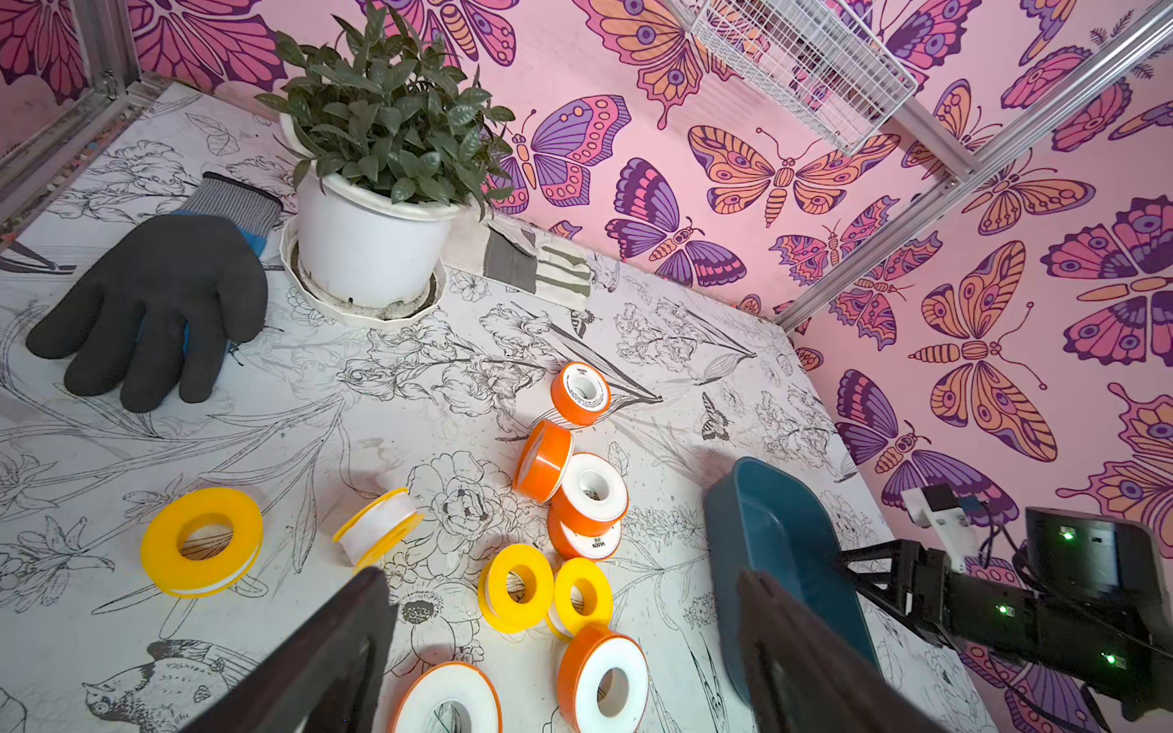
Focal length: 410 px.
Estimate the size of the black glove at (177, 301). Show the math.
Actual span ≈ 24.4 cm
Opposite edges: (89, 395), (275, 198)
Span in the image = sqrt((275 - 89)^2 + (395 - 198)^2) = 271 px
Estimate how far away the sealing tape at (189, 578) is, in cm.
24.8
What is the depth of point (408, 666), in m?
0.290
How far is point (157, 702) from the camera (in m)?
0.228
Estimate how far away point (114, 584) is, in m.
0.244
